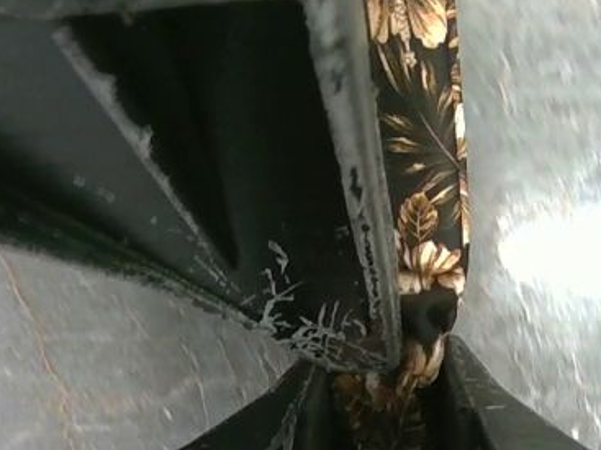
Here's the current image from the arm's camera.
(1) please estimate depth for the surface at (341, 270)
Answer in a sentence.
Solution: The distance between the lens and the surface at (341, 270) is 8cm.
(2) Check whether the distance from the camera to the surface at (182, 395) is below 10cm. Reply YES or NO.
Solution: NO.
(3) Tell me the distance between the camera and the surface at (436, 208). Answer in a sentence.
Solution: The distance from the camera to the surface at (436, 208) comes out to 11cm.
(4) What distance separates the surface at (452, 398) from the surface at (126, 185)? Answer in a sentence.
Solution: The segment joining the surface at (452, 398) and the surface at (126, 185) has a length of 6cm.
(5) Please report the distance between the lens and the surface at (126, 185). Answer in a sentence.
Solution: Looking through the camera, the surface at (126, 185) is about 7cm away.
